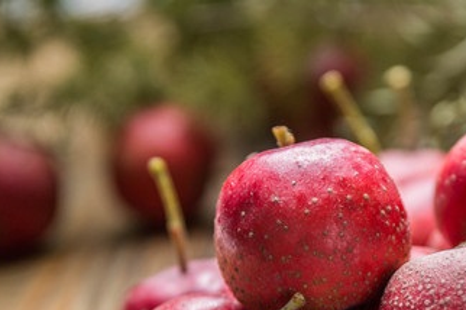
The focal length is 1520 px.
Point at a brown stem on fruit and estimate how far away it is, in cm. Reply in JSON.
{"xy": [171, 210], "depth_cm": 19.9}
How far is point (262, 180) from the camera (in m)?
0.16
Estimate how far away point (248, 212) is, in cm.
16.1
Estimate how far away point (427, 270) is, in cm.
15.9
